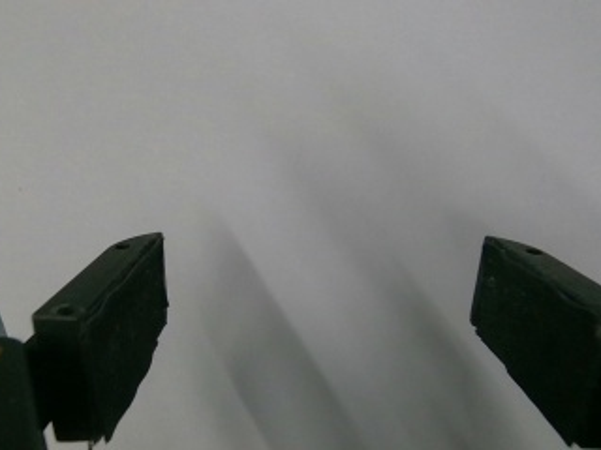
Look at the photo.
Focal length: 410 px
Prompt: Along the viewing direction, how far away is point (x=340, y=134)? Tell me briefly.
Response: Along the camera's viewing axis, point (x=340, y=134) is 139 mm out.

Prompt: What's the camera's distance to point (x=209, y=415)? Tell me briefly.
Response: Measured from the camera, point (x=209, y=415) is 116 mm away.

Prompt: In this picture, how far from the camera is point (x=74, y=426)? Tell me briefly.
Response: Point (x=74, y=426) is at a depth of 63 mm.

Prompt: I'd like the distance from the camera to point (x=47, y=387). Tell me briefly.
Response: Point (x=47, y=387) has a depth from the camera of 61 mm.

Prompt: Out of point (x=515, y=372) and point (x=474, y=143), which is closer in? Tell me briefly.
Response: Between point (x=515, y=372) and point (x=474, y=143), the one that comes first in depth is point (x=515, y=372).

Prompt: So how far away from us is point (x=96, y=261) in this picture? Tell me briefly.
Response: Looking through the camera, point (x=96, y=261) is about 77 mm away.

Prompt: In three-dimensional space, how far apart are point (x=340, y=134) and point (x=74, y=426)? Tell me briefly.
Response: The estimated distance from point (x=74, y=426) to point (x=340, y=134) is 111 mm.

